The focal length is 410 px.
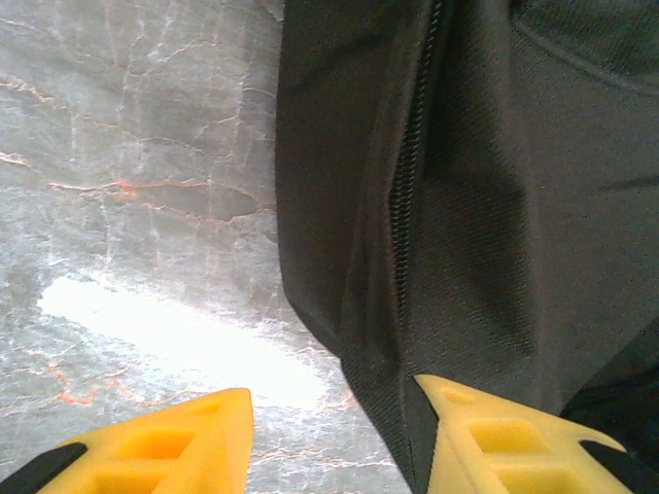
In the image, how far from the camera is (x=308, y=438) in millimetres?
241

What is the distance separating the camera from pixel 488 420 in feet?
0.231

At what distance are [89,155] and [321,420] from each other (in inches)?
7.30

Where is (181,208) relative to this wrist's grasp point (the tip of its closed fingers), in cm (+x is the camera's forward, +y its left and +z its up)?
(8.8, 6.5, 5.3)

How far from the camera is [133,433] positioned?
0.227ft

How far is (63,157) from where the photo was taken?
0.162m

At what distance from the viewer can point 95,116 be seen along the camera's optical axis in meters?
0.161

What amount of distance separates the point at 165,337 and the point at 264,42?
0.470 ft

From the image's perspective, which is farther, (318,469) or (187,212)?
(318,469)

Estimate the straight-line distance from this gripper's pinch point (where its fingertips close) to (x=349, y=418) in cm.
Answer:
16.8

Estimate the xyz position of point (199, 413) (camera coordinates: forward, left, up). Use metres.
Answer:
(0.076, 0.024, -0.031)

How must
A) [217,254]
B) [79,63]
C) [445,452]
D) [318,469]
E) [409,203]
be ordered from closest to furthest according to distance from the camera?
[445,452] → [409,203] → [79,63] → [217,254] → [318,469]

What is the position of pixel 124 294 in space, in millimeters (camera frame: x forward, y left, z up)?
(183, 91, -21)

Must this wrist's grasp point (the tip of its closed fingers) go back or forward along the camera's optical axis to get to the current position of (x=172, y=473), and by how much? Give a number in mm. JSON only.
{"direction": "back", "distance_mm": 37}

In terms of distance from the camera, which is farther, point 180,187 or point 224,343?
point 224,343

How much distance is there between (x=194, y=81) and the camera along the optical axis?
170 millimetres

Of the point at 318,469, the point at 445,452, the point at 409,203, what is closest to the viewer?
the point at 445,452

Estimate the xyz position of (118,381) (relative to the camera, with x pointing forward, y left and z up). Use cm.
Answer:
(19.3, 9.9, -6.4)

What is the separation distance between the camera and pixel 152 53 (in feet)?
0.532

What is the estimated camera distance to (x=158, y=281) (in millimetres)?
187

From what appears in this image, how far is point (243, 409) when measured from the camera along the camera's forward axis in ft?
0.278

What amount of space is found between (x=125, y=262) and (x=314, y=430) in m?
0.145

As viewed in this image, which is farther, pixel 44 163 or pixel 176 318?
pixel 176 318

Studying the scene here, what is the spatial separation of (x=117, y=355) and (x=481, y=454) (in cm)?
17.8

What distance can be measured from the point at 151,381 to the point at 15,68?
14.5 centimetres

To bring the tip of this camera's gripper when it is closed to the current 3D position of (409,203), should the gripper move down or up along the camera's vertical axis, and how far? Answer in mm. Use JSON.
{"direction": "up", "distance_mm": 46}

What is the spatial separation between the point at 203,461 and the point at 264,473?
0.203 metres
